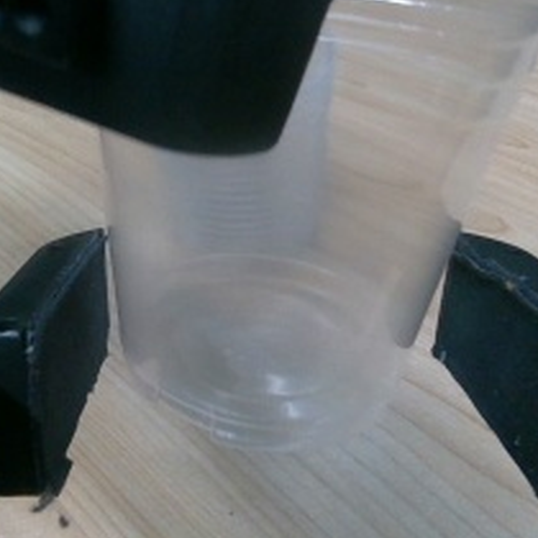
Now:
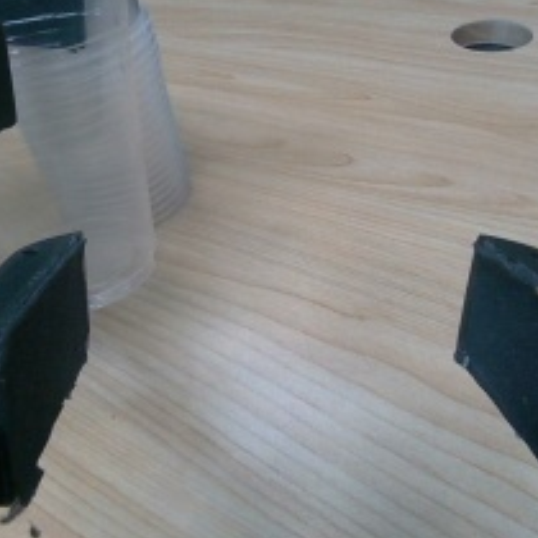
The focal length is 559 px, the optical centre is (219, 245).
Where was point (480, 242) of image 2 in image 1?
on the gripper
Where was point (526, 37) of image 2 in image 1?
out of view
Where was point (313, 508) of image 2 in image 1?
out of view
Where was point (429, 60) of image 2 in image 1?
out of view
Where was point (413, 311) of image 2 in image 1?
out of view
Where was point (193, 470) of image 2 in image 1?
out of view
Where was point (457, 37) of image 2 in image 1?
out of view
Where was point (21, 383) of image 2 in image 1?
on the gripper
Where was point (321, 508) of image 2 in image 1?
out of view
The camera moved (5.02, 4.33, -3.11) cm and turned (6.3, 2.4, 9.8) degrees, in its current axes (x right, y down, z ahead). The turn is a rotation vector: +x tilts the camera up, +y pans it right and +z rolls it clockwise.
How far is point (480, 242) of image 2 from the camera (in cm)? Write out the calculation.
Same point in image 1: it moves with the camera, so can't triangulate
Depth by eye ≈ 9.6 cm
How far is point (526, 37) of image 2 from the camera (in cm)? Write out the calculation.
Same point in image 1: out of view, so can't triangulate
Depth by eye ≈ 37.3 cm
